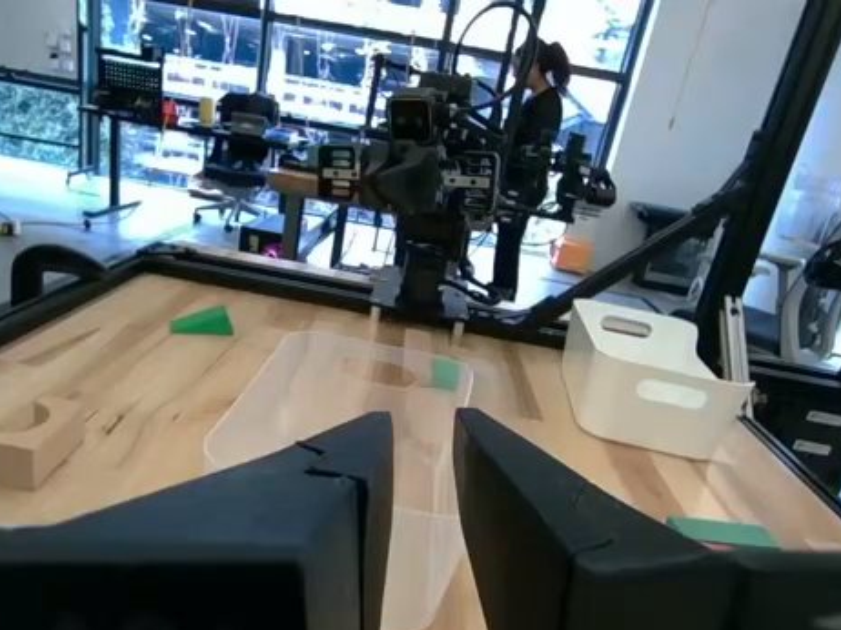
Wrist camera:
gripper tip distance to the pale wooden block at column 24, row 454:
322 mm
